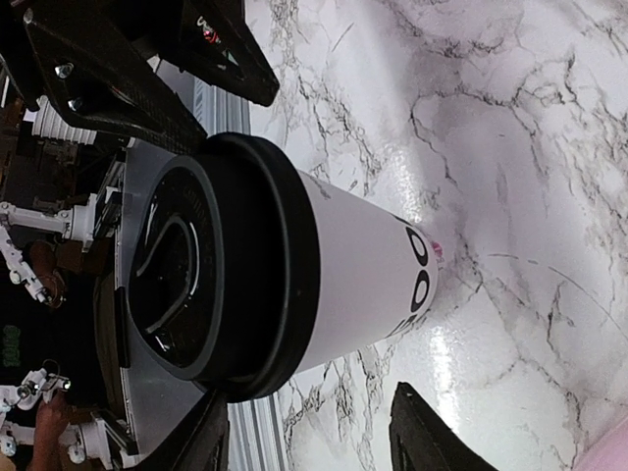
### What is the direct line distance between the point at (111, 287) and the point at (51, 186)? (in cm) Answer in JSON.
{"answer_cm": 266.8}

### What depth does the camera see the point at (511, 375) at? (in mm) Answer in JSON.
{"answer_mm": 127}

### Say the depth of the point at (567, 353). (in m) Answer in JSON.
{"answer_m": 0.110}

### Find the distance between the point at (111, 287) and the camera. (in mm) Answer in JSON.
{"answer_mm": 744}

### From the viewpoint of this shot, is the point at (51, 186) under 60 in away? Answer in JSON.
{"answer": false}

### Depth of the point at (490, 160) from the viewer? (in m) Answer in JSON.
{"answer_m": 0.147}

